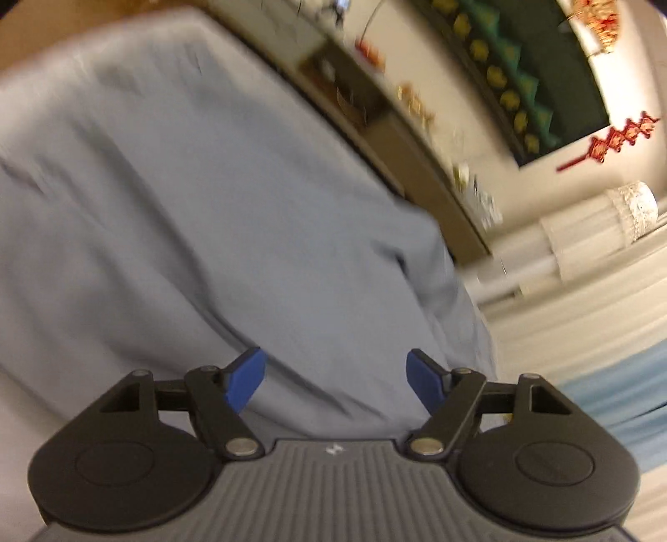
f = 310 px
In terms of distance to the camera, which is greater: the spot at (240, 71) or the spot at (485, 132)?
spot at (485, 132)

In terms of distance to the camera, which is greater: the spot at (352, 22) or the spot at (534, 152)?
spot at (534, 152)

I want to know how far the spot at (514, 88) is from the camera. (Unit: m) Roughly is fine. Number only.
1.2

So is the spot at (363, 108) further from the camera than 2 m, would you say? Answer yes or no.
no

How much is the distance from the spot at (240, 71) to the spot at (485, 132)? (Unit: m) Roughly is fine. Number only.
1.7

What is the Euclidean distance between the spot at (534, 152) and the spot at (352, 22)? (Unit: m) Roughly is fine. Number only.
1.3

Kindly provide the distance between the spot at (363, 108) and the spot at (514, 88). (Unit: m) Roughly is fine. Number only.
0.9

